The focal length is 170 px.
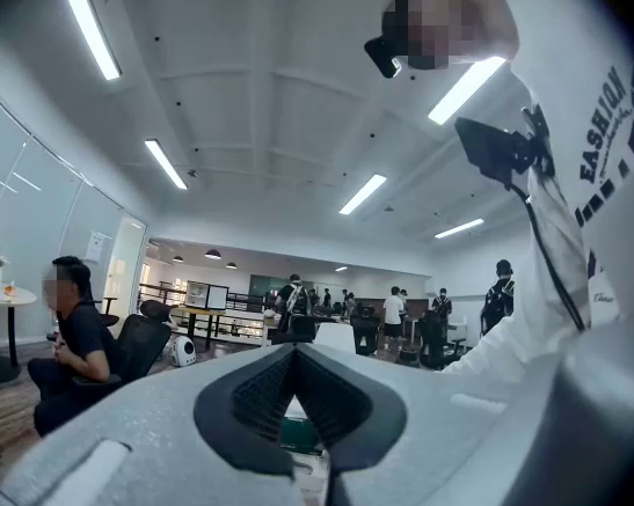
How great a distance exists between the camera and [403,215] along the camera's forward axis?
4288 mm

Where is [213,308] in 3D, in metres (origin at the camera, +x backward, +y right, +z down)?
(-2.705, -1.821, 0.995)

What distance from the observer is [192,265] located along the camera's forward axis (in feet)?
16.799

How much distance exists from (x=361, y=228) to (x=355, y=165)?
183.6 centimetres

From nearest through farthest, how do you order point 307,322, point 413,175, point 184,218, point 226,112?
point 307,322
point 226,112
point 413,175
point 184,218

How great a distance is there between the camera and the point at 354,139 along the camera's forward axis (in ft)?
8.464

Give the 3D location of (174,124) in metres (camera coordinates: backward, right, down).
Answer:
(-1.889, -2.196, -2.105)

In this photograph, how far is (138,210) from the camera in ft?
8.120

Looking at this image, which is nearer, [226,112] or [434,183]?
[226,112]

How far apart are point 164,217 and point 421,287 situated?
780.7cm

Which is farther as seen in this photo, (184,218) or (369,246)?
(369,246)

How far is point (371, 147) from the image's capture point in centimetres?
267.9

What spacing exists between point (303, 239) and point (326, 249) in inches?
23.52

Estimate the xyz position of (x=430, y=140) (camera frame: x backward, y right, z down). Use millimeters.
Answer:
(-2292, 1819, -1761)

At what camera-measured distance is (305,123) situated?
2.376 m

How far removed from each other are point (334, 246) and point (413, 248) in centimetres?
252.9

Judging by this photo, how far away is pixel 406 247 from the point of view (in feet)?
15.940

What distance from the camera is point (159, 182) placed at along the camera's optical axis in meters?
2.911

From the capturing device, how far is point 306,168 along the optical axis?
3.308 meters

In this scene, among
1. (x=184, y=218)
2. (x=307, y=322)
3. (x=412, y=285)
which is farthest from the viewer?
(x=412, y=285)

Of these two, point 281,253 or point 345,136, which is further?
point 281,253

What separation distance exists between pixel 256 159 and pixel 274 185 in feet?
2.725

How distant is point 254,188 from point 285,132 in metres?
1.764
